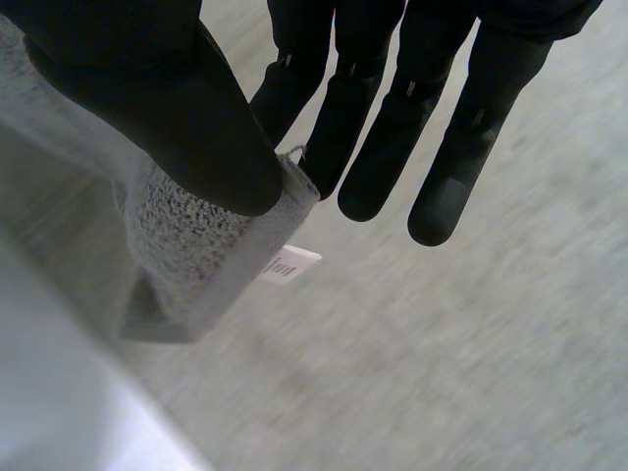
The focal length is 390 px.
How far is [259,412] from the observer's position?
0.49 m

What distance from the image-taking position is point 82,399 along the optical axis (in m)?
0.41

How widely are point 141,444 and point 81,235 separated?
27.9 cm

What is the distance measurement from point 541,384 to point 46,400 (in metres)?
0.55

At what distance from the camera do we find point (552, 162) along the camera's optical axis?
1.603ft

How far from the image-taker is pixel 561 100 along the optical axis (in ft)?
1.61

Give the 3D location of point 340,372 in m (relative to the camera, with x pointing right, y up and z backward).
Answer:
(0.037, -0.177, -0.487)

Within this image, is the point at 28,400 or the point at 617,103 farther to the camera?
the point at 617,103

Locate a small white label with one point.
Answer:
(289, 263)

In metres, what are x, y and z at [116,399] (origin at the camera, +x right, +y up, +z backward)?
(-0.228, -0.197, -0.450)

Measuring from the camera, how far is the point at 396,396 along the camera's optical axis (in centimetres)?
47.9

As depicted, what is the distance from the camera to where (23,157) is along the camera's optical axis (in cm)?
53.7

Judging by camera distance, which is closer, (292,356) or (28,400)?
(28,400)

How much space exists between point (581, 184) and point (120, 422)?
2.040 ft

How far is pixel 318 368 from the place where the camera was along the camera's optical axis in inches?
19.26

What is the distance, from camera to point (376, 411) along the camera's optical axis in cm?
48.0

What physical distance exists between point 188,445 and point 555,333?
484 mm
